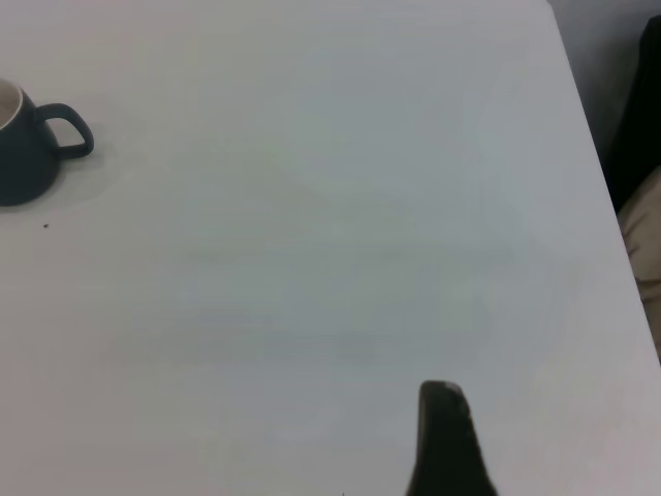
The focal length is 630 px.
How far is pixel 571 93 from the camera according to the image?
0.649 m

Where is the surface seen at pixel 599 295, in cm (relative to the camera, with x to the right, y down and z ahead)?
(23.0, 3.5, 53.1)

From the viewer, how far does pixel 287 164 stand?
0.598m

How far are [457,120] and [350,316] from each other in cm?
24.2

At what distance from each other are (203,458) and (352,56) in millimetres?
434

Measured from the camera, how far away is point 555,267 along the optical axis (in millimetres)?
544

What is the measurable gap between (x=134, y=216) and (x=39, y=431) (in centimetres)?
19.6

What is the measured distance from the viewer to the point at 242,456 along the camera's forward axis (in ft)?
1.510

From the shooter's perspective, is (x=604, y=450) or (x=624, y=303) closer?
(x=604, y=450)

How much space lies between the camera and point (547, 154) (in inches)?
23.91

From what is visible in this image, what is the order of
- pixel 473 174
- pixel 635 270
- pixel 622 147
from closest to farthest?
pixel 473 174
pixel 635 270
pixel 622 147

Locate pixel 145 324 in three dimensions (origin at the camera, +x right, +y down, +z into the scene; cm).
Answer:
(-14.6, 5.8, 51.2)

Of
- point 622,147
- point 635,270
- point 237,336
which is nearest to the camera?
point 237,336

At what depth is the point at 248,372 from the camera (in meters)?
0.493

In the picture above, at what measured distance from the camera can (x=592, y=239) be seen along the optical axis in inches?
22.00

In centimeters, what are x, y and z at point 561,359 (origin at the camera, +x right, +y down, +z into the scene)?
(18.7, 8.4, 50.1)

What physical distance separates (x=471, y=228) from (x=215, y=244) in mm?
228

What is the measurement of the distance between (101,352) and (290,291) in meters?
0.157

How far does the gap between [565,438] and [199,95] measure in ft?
1.509

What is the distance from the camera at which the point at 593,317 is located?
0.520 metres

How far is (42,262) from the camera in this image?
54.2 centimetres

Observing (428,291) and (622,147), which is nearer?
(428,291)

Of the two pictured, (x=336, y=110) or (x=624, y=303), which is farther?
(x=336, y=110)
